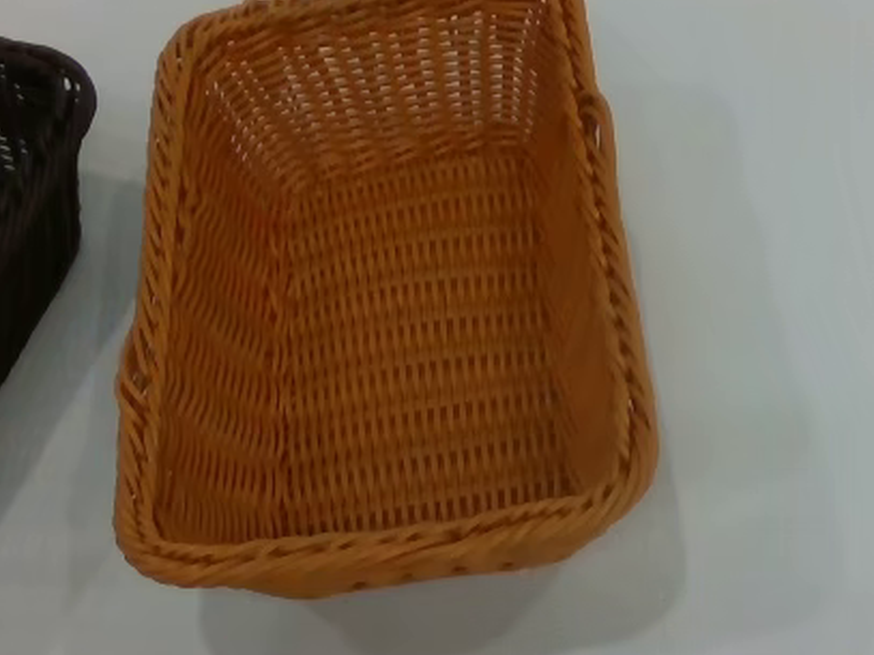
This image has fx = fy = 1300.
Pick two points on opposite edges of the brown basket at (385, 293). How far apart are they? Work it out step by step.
Real size ≈ 19.1 cm
Edge pixels: (136, 308), (626, 248)
Size in pixels = √((626 - 136)² + (308 - 248)²) = 494 px
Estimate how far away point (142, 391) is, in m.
0.491
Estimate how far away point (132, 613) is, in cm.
53.3
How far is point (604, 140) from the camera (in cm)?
52.4
